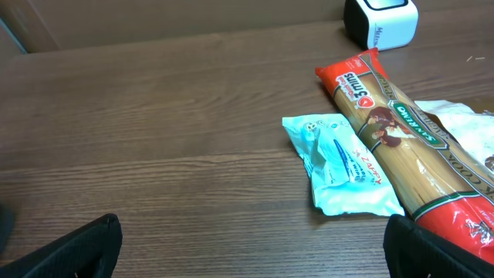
In the direction the gripper is pointing, how far off is the teal packet @ (352, 188)?
120 mm

The teal packet @ (352, 188), relative to the gripper: left side or right side?
right

